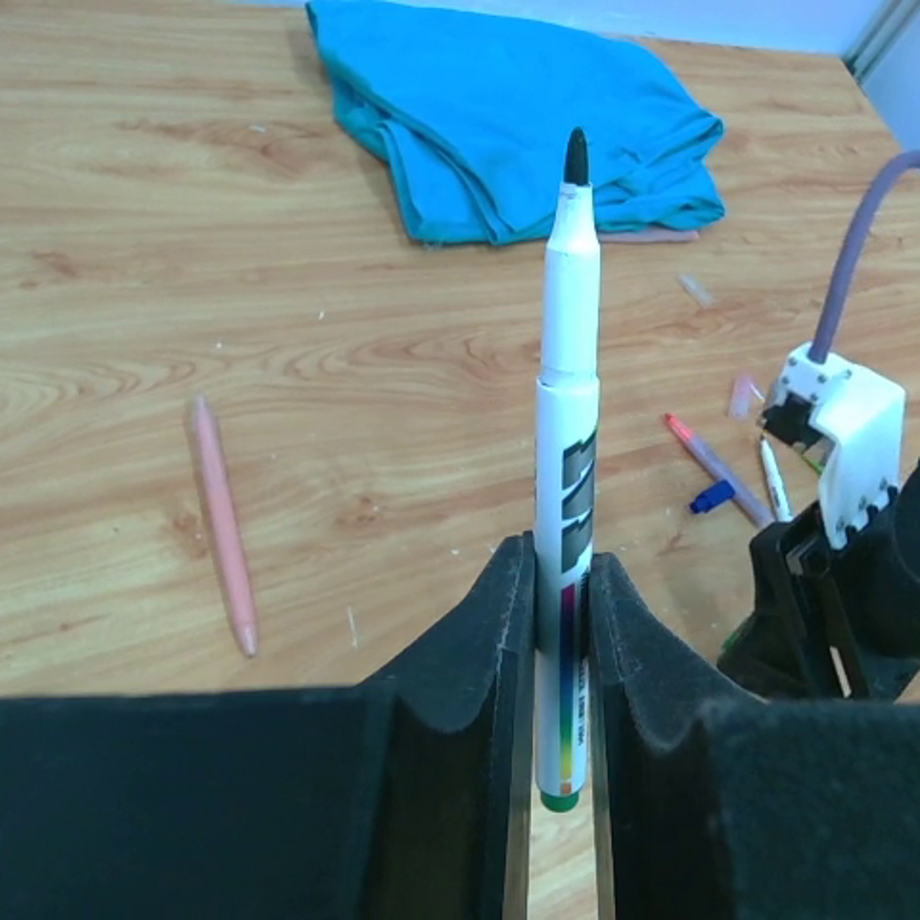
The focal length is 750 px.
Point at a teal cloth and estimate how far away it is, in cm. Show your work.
Position in the image: (468, 100)
Endpoints: (337, 120), (722, 130)
Size in the image = √((722 - 337)² + (130 - 120)²) = 385 px
Physical size ≈ 31.0 cm
Distance = focal length × physical size / size in the image = 750 × 31.0 / 385 = 60.4 cm
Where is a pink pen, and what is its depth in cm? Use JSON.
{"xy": [221, 512], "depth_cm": 38.5}
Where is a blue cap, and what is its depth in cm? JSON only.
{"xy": [719, 493], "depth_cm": 50.3}
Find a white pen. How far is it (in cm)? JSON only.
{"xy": [566, 388], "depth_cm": 11.4}
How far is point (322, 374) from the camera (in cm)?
45.1
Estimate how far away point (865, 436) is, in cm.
30.4
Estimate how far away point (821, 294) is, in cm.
65.8
